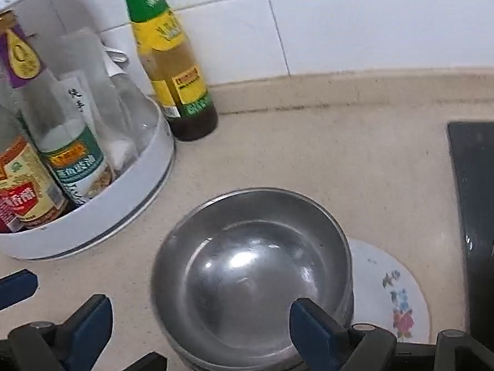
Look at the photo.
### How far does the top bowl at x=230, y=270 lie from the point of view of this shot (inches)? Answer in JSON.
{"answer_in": 9.3}

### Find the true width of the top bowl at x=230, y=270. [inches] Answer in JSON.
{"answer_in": 4.1}

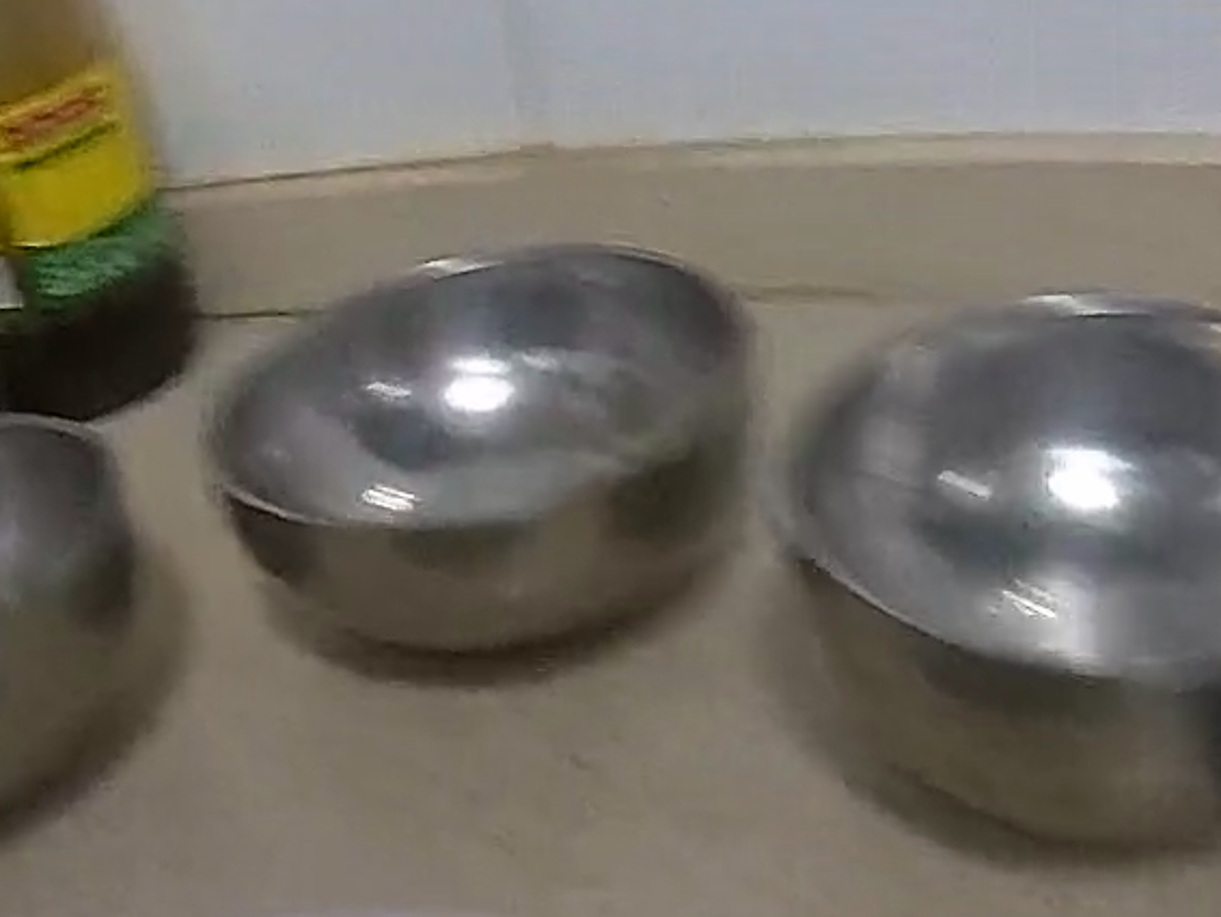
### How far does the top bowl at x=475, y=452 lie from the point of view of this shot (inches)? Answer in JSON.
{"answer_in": 13.2}

